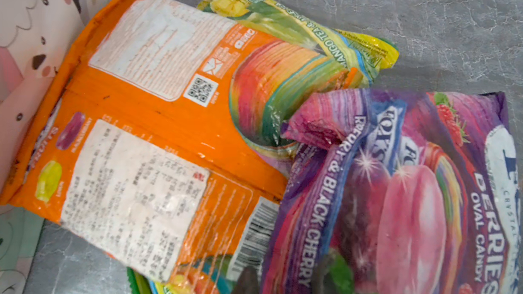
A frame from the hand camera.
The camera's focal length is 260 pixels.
Slicing the image top to bottom at a point between the white-panelled orange packet near (152, 134) and the green-yellow packet near (304, 26), would the green-yellow packet near (304, 26) be in the left or right half?
right
If the green-yellow packet near (304, 26) started tipping sideways toward the white-panelled orange packet near (152, 134), which side of the green-yellow packet near (304, 26), right or left as the camera sees it, would need a brace?
left
